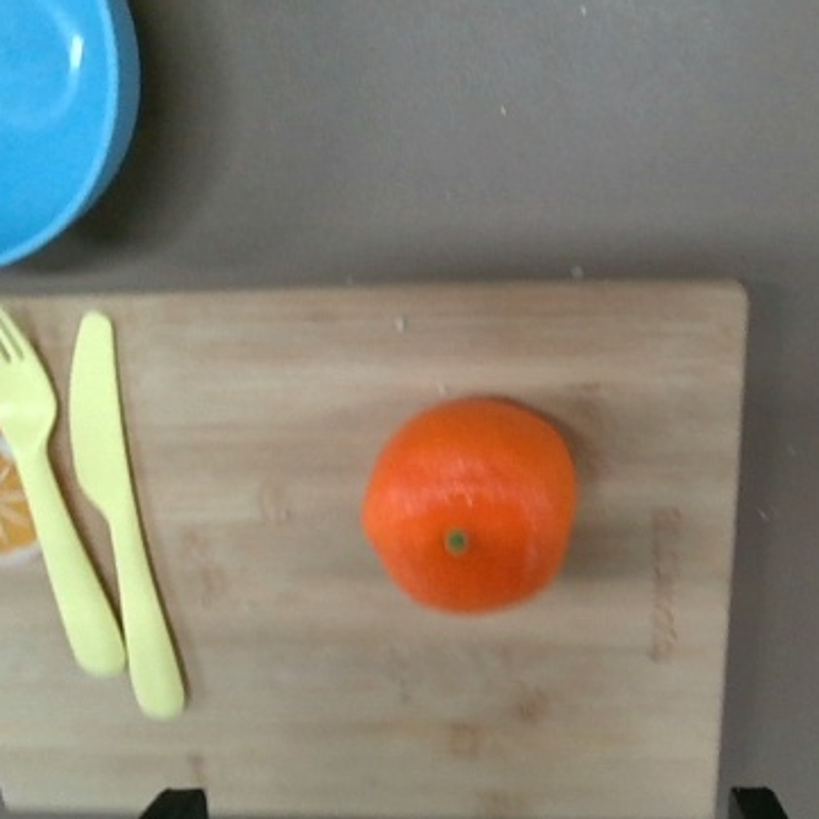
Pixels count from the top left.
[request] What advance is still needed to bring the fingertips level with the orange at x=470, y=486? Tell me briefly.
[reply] The approach depth from the fingertips to the orange at x=470, y=486 is about 0.123m.
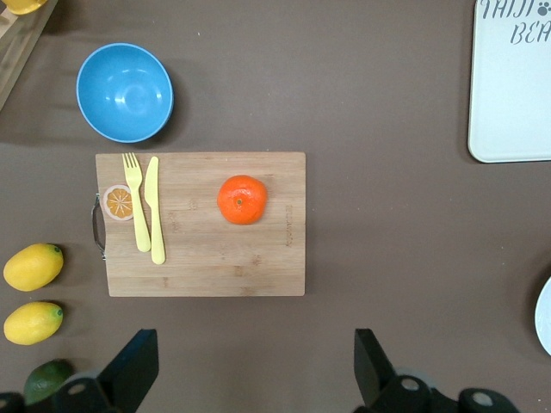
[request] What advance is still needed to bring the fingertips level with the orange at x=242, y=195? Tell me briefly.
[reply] The approach depth from the fingertips to the orange at x=242, y=195 is about 0.320m.
